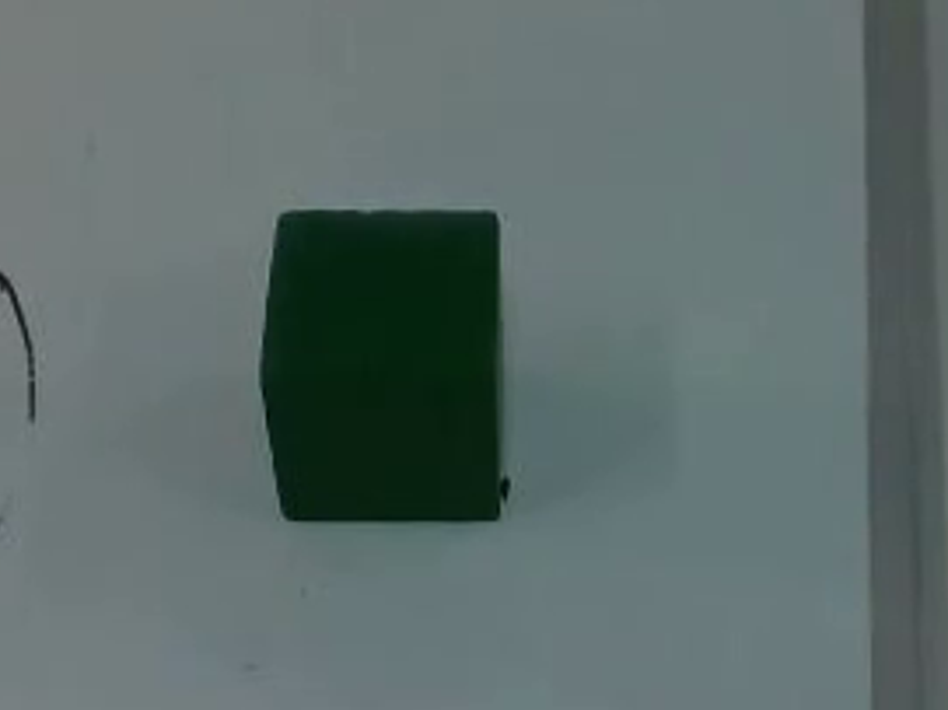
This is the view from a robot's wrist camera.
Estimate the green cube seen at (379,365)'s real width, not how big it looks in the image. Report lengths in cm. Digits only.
4.8
